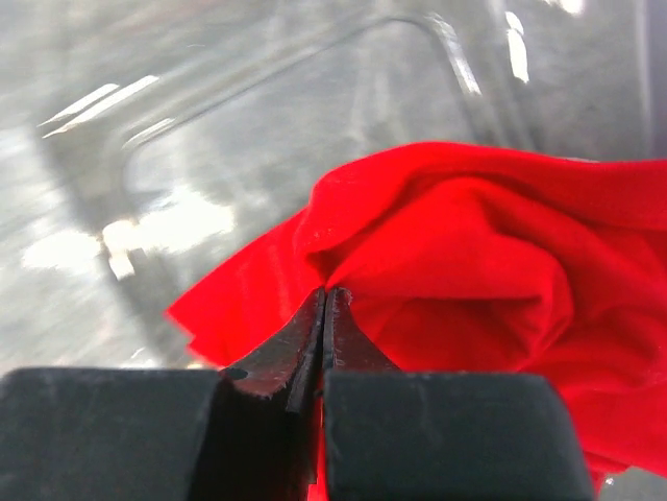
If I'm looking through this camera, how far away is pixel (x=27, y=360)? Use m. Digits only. 0.232
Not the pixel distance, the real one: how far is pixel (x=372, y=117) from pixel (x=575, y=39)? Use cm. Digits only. 10.7
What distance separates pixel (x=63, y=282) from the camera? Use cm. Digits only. 22.5
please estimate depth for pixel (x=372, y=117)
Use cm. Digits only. 20.9
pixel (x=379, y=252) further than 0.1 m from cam Yep.
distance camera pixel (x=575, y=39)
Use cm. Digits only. 20.0
